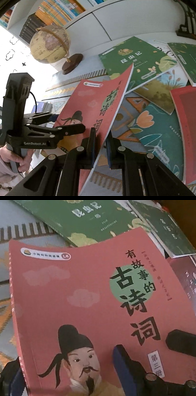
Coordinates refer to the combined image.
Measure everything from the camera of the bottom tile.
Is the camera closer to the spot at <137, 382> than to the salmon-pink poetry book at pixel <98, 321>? Yep
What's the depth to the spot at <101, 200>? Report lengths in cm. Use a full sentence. The z-distance from the camera to the spot at <101, 200> is 24.7 cm.
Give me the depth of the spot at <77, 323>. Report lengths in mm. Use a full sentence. The distance from the camera to the spot at <77, 323> is 119 mm.
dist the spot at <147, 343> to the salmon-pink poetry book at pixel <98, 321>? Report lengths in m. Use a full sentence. The salmon-pink poetry book at pixel <98, 321> lies at a distance from the spot at <147, 343> of about 0.049 m.
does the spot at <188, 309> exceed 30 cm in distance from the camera Nope
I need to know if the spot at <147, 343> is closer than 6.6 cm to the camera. Nope
